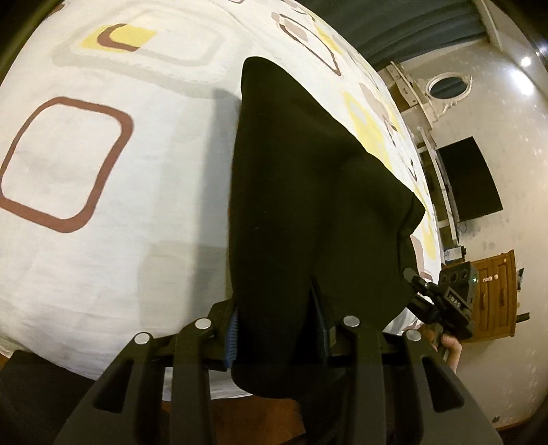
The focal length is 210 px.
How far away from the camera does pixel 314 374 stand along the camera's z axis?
0.085m

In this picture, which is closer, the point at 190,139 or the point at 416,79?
the point at 190,139

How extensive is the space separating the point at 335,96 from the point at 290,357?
1.468 ft

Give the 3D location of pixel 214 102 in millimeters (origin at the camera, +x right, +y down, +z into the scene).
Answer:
(-58, -117, 165)

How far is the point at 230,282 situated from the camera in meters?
0.138

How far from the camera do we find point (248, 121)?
0.119m

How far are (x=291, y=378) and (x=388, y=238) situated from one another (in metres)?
0.192

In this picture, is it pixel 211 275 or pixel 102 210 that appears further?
pixel 211 275

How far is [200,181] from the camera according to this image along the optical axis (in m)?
0.142

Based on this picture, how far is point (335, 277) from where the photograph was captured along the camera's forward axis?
0.516ft

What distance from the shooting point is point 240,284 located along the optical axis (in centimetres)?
9.5

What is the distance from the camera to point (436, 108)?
5.513ft

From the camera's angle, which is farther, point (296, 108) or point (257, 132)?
point (296, 108)

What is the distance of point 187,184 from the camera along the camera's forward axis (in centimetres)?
13.5

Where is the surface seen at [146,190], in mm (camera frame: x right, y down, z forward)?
(-84, -24, 115)

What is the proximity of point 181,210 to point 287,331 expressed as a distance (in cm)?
9.9

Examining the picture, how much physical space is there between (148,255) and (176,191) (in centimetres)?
4.7

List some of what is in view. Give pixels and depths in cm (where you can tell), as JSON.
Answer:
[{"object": "wooden cabinet", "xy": [497, 294]}, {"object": "patterned bedspread", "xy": [103, 205], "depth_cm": 9.4}, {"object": "dark screen", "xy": [469, 178]}, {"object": "oval mirror", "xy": [445, 86]}, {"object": "black pants", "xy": [308, 192], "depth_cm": 12.1}]
